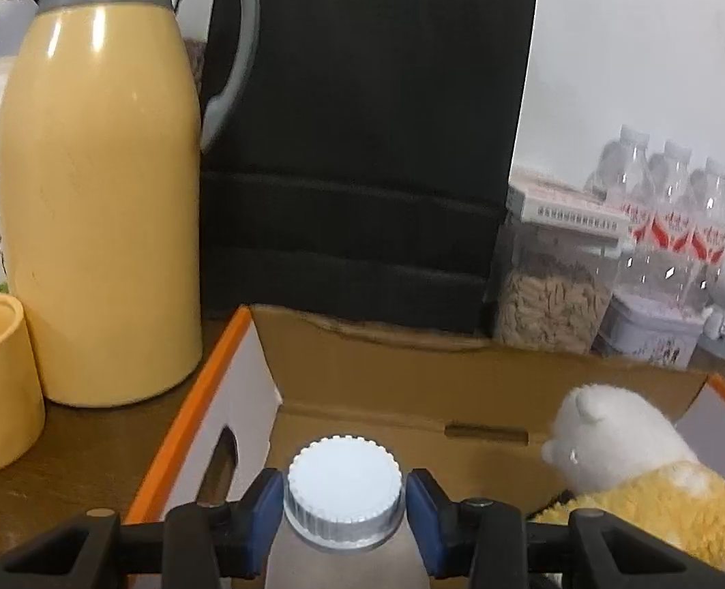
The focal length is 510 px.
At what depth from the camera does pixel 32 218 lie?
247 mm

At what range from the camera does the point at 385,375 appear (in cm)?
30.7

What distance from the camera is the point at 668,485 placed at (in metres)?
0.143

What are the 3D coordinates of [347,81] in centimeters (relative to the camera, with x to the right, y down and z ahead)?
(-1.1, -16.8, 37.6)

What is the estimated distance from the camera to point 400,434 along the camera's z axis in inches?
12.16

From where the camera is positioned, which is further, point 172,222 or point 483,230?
point 483,230

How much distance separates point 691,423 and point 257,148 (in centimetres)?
38.9

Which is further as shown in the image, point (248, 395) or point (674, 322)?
point (674, 322)

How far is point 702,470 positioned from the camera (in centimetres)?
14.7

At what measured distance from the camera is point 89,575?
65 mm

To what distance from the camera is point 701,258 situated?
49.2cm

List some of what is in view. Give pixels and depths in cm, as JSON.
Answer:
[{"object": "cardboard box", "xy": [247, 369], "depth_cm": 27.0}, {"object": "white-capped bottle", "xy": [346, 486], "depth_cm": 12.8}]

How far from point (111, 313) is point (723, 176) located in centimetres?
62.3

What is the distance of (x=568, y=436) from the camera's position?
19.8 cm

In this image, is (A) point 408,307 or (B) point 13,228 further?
(A) point 408,307

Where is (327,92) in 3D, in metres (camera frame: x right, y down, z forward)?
(-0.027, -0.161, 0.380)

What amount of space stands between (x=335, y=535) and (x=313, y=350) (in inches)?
7.31

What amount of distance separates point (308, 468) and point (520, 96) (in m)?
0.343
